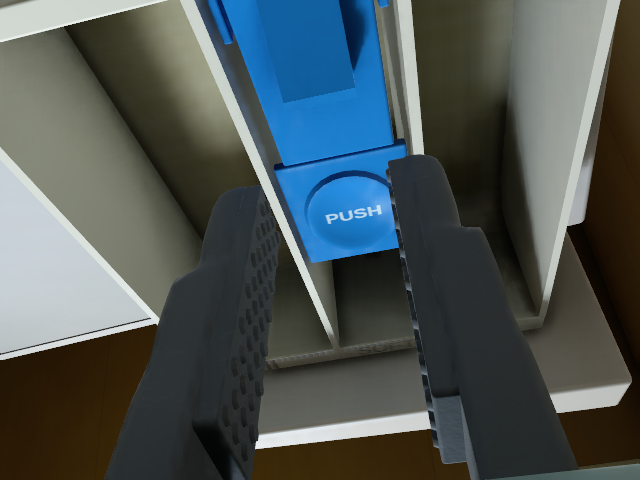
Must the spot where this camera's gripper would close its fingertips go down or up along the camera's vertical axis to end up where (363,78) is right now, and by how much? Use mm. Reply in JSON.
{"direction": "up", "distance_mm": 24}

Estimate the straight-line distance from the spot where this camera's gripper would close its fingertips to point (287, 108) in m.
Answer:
0.018

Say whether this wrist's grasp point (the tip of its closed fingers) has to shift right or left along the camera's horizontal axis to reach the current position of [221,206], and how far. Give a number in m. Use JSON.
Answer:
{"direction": "left", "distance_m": 0.023}

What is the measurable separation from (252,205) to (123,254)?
0.114 meters

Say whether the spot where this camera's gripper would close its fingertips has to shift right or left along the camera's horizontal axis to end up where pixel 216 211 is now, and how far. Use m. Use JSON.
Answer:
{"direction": "left", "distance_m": 0.024}

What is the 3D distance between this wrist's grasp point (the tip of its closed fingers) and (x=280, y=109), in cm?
2.6

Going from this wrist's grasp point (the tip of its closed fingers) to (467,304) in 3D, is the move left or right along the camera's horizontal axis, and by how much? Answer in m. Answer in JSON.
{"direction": "right", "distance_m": 0.018}

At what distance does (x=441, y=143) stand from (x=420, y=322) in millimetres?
188

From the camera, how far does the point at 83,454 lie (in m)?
1.072

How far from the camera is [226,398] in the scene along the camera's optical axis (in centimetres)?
7.4

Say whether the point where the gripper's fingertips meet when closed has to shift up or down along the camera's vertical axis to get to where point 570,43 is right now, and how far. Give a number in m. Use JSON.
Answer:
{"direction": "up", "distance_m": 0.037}

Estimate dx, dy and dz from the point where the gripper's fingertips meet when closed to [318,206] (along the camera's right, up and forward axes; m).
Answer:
(-0.003, -0.007, 0.047)

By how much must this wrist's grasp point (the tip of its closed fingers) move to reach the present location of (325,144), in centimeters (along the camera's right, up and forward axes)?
(-0.1, 1.0, 2.6)

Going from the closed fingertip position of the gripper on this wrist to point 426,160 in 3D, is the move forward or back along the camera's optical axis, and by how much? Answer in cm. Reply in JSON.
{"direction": "back", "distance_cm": 2.5}

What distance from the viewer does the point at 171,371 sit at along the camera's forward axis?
0.077 metres

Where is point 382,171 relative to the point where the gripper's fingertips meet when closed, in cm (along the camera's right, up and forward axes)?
(1.7, 0.3, 3.6)

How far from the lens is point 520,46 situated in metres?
0.199

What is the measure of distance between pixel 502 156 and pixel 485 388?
0.703ft

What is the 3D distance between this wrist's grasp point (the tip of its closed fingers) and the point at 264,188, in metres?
0.040

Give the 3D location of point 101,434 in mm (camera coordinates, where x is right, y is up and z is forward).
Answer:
(-433, -386, 1077)
